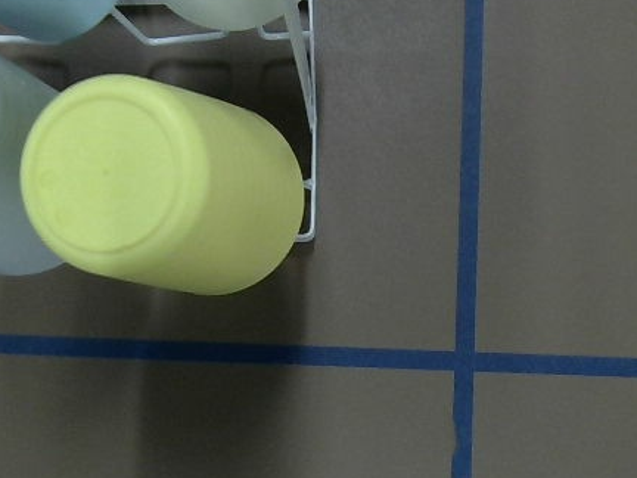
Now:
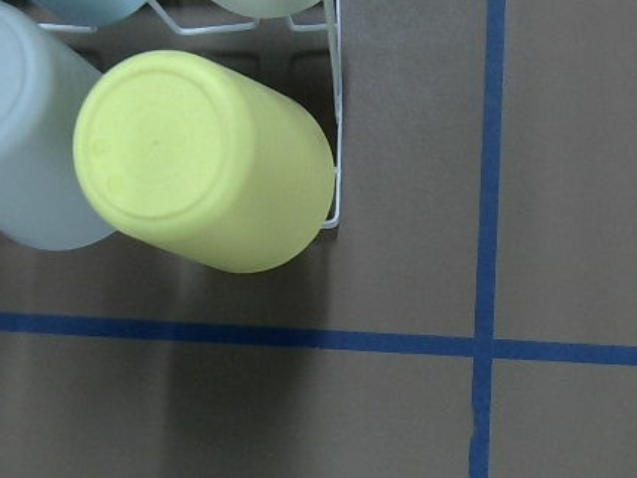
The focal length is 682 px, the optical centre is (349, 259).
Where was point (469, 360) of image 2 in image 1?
[450, 374]
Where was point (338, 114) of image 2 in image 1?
[312, 124]
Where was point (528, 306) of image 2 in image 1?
[510, 317]
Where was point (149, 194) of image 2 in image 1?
[100, 226]
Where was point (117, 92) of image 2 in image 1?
[64, 120]
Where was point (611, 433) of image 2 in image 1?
[595, 446]
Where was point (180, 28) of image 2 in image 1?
[148, 38]
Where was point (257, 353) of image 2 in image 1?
[233, 370]
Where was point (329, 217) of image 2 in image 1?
[302, 231]
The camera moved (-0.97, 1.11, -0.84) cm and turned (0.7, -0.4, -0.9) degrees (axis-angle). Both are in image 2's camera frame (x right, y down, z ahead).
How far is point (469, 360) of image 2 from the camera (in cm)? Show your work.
Same point in image 1: (450, 374)
Lens distortion: small
Without the rotation = (450, 374) rotated by (-0.7, 0.4, 0.9) degrees = (453, 384)
Parallax in y = 384 - 360 = 24 px
Pixels from centre = 384 - 259 = 125 px
Depth = (focal length * move down - pixels from centre * move ahead) / parallax = (682 * 1.11 - 125 * (-0.84)) / 24 = (757.02 - (-105)) / 24 = 862.02 / 24 = 35.9 cm
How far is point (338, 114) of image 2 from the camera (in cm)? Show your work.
Same point in image 1: (312, 124)
Lens distortion: small
Without the rotation = (312, 124) rotated by (-0.7, 0.4, 0.9) degrees = (319, 132)
Parallax in x = 319 - 338 = -19 px
Pixels from centre = 319 - 349 = -30 px
Depth = (focal length * move right - pixels from centre * move ahead) / parallax = (682 * (-0.97) - (-30) * (-0.84)) / (-19) = (-661.54 - 25.2) / (-19) = -686.74 / (-19) = 36.1 cm
